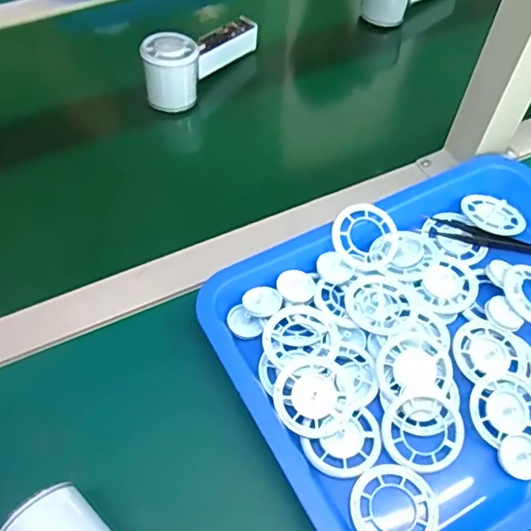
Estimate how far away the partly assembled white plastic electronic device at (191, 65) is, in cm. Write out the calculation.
Edges: (142, 65), (257, 42)
Actual size ≈ 12.6 cm
Size in the image = √((257 − 142)² + (65 − 42)²) = 117 px
Focal length ≈ 550 px
Depth = focal length × actual size / size in the image = 550 × 12.6 / 117 = 59.2 cm
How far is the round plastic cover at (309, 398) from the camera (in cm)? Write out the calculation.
Edges: (272, 397), (354, 397)
Actual size ≈ 6.0 cm
Size in the image = 354 − 272 = 82 px
Depth = focal length × actual size / size in the image = 550 × 6.0 / 82 = 40.2 cm
